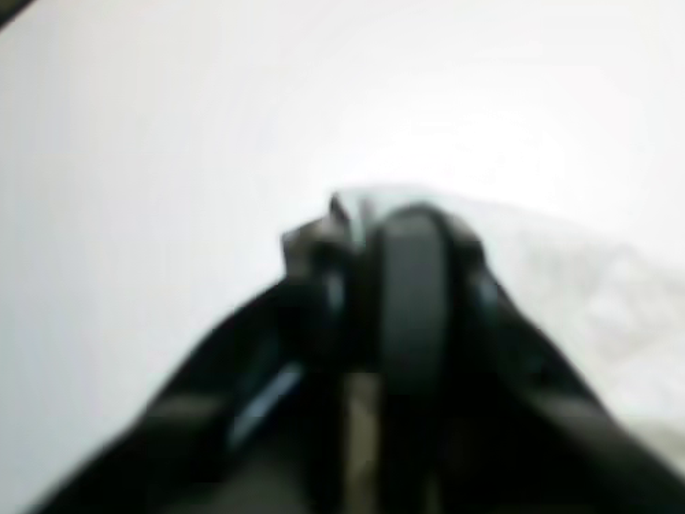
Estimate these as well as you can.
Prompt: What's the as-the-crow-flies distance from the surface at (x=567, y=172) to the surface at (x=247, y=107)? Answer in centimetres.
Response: 15.8 cm

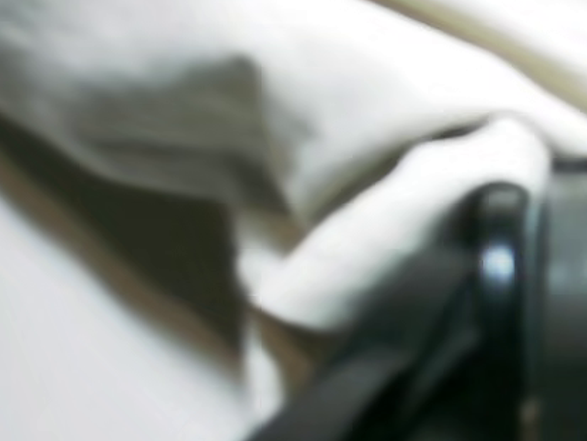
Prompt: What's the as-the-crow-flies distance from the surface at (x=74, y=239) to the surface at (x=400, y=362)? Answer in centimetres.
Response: 16.8 cm

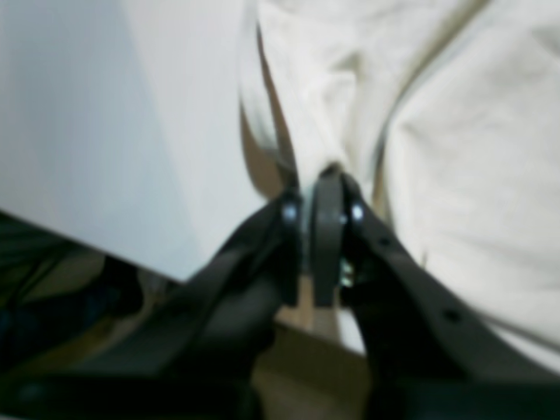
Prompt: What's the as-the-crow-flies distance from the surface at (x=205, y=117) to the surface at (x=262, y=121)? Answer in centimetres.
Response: 3.0 cm

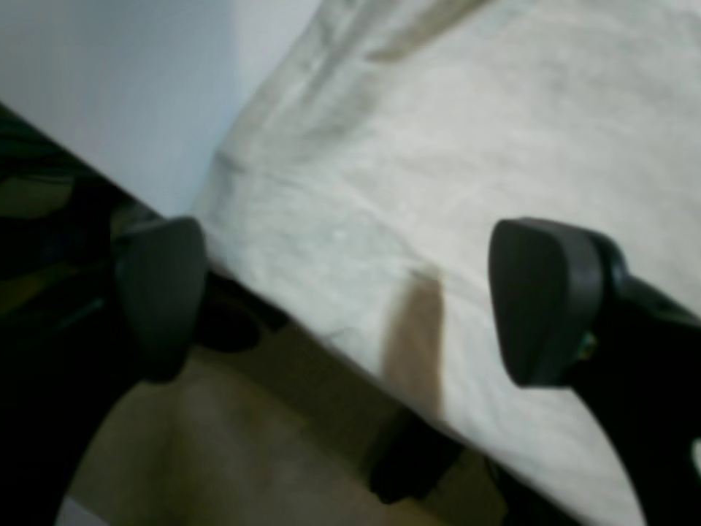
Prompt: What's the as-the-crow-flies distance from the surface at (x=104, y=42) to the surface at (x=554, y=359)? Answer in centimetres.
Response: 20.1 cm

